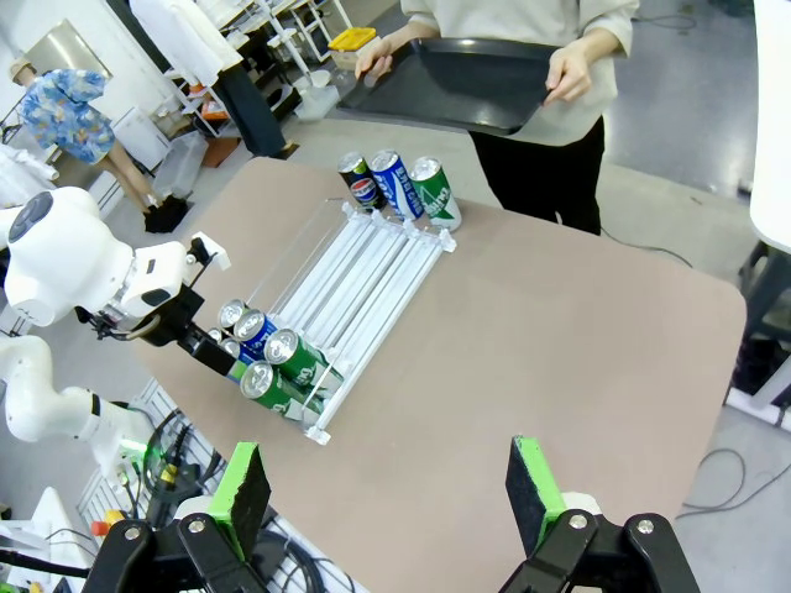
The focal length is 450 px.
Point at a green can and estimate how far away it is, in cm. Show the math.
Pixel: (300, 361)
Edge pixels: (291, 379), (315, 348)
Size in pixels = √((315 − 291)² + (379 − 348)²) = 39 px
Real size ≈ 5.3 cm
Distance = focal length × real size / size in pixels = 450 × 5.3 / 39 = 61.2 cm
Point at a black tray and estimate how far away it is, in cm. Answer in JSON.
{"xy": [482, 85], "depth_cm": 72.6}
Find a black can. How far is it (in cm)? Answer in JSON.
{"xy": [352, 167], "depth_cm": 75.1}
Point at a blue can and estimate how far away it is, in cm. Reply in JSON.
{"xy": [388, 169], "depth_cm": 69.0}
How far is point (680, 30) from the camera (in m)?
2.113
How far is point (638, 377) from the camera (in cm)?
51.2
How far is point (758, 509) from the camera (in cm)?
95.0
